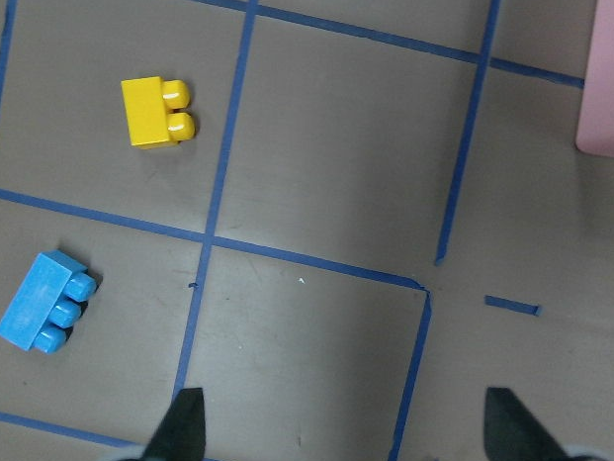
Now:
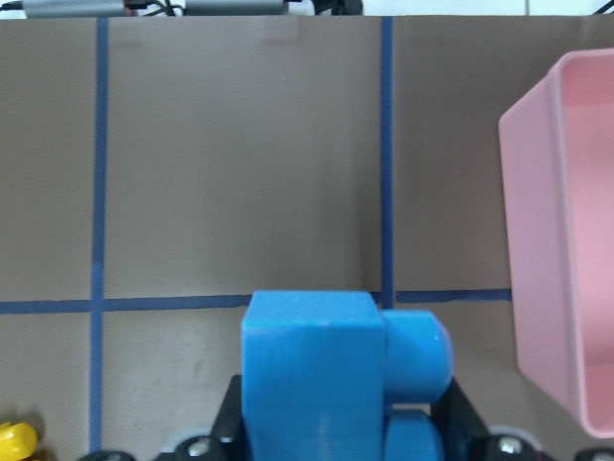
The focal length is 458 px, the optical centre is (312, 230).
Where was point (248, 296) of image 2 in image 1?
[373, 32]
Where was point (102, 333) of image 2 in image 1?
[250, 33]
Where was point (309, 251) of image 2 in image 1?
[430, 8]
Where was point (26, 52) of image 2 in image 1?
out of view
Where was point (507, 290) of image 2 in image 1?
[581, 80]
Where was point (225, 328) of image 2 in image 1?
[348, 54]
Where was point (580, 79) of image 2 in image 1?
out of view
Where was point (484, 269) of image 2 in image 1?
[567, 59]
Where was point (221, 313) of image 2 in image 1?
[348, 40]
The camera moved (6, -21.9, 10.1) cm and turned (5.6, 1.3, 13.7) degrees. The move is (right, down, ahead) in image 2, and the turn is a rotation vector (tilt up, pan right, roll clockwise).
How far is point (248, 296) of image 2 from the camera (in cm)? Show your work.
In image 1: (373, 32)
Lens distortion: small
Corrected for the turn = (373, 32) rotated by (-5.6, -1.3, -13.7) degrees = (319, 76)
Disparity in y = 76 − 296 = -220 px
Pixels from centre = 76 − 230 = -154 px
Depth = (focal length × move down − pixels from centre × move ahead) / disparity = (458 × (-21.9) − (-154) × 10.1) / (-220) = (-10030.2 − (-1555.4)) / (-220) = -8474.8 / (-220) = 38.5 cm
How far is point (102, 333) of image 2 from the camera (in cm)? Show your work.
In image 1: (250, 33)
Lens distortion: small
Corrected for the turn = (250, 33) rotated by (-5.6, -1.3, -13.7) degrees = (203, 104)
Disparity in y = 104 − 333 = -229 px
Pixels from centre = 104 − 230 = -126 px
Depth = (focal length × move down − pixels from centre × move ahead) / disparity = (458 × (-21.9) − (-126) × 10.1) / (-229) = (-10030.2 − (-1272.6)) / (-229) = -8757.6 / (-229) = 38.2 cm
